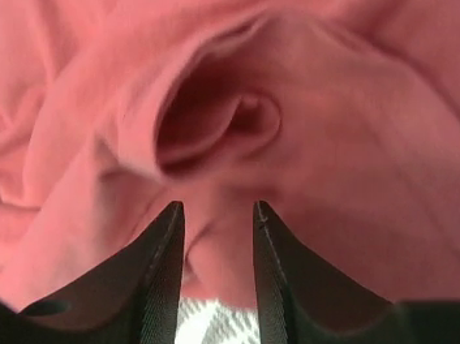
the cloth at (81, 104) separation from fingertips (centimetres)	9.2
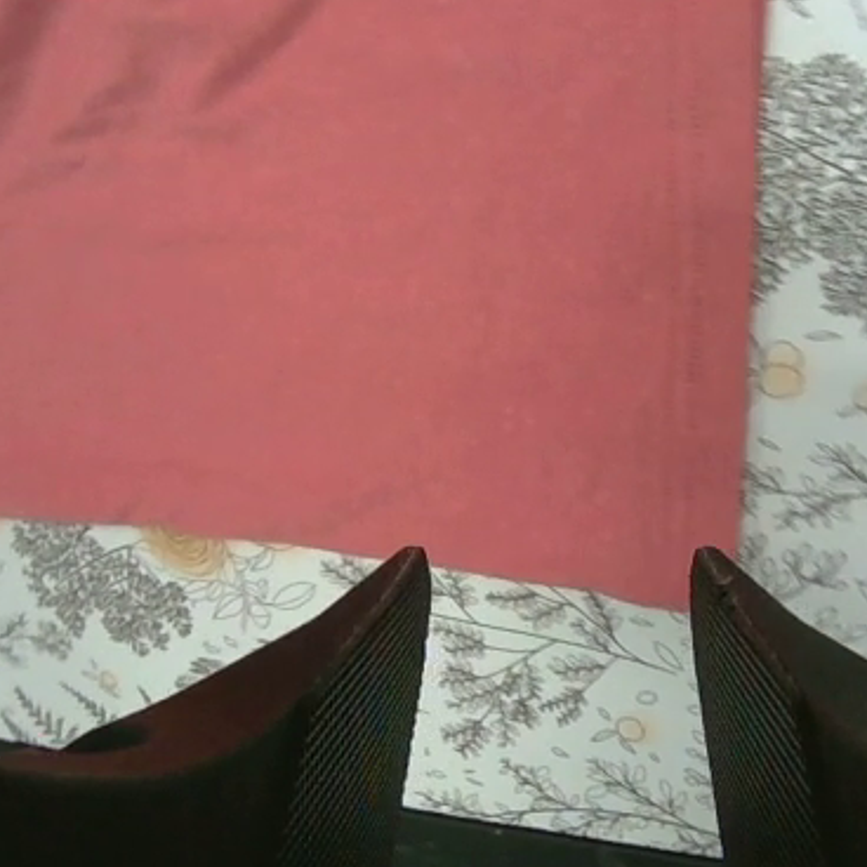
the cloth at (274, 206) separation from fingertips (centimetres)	17.6
